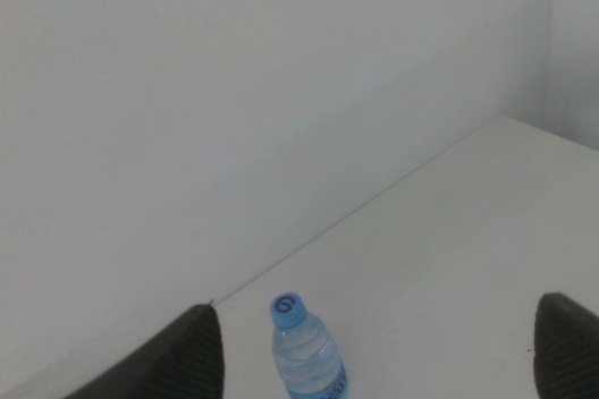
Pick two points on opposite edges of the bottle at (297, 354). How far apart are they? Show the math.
True size ~ 6.1 cm
Endpoints: (276, 361), (334, 343)
Size in the image = sqrt((334 - 276)**2 + (361 - 343)**2) = 61 px
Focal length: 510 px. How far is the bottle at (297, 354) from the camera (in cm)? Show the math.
Distance from the camera = focal length * true size / size in the image = 510 * 6.1 / 61 = 51.0 cm
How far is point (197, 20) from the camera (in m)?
0.511
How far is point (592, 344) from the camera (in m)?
0.093
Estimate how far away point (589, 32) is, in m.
0.878
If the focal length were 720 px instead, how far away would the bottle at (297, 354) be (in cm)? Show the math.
Distance from the camera = focal length * true size / size in the image = 720 * 6.1 / 61 = 72.0 cm
